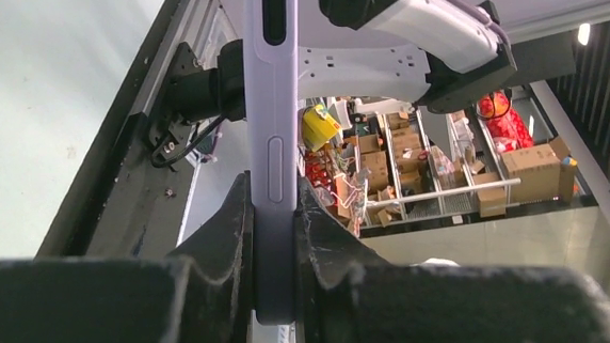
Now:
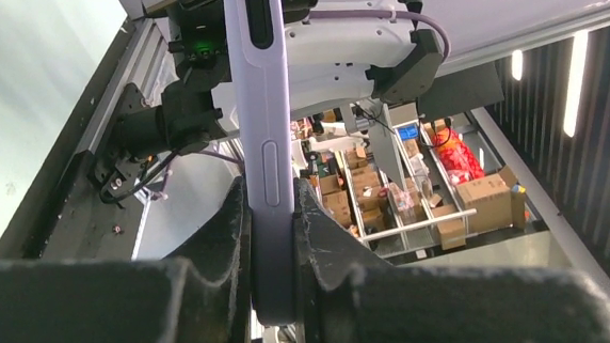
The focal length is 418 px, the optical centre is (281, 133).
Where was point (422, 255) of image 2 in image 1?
[459, 221]
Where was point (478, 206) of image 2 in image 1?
[523, 176]
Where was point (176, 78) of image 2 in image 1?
[229, 36]
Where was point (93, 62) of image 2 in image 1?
[147, 20]
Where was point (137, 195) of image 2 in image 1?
[187, 157]
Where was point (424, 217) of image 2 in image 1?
[465, 183]
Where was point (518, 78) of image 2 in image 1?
[584, 43]
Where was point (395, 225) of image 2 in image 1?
[432, 189]
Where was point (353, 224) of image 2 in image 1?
[390, 185]
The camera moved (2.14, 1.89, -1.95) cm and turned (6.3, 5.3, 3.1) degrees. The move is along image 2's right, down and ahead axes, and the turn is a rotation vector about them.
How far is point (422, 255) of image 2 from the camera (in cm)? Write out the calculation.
In image 1: (459, 221)
Lens distortion: small
Corrected for the turn = (459, 221) rotated by (-6.3, -5.3, -3.1) degrees = (425, 258)
Shift in x = 425 - 422 = 3 px, too small to triangulate
Estimated depth ≈ 456.8 cm
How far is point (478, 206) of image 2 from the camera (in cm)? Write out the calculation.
In image 1: (523, 176)
Lens distortion: small
Corrected for the turn = (523, 176) rotated by (-6.3, -5.3, -3.1) degrees = (480, 208)
Shift in x = 480 - 478 = 2 px, too small to triangulate
Estimated depth ≈ 446.1 cm
